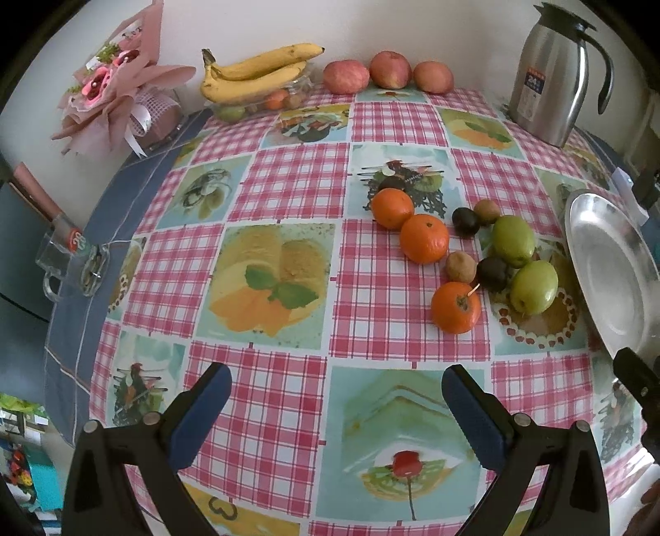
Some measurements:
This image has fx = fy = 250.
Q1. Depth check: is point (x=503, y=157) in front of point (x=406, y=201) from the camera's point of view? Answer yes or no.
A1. No

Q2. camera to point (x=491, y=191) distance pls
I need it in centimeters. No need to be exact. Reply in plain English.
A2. About 22 cm from the camera.

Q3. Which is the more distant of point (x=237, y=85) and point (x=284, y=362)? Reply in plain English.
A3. My answer is point (x=237, y=85).

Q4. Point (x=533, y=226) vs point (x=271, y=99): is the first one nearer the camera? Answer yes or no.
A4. Yes

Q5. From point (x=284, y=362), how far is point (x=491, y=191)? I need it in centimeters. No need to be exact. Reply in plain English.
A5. Looks like 26 cm.

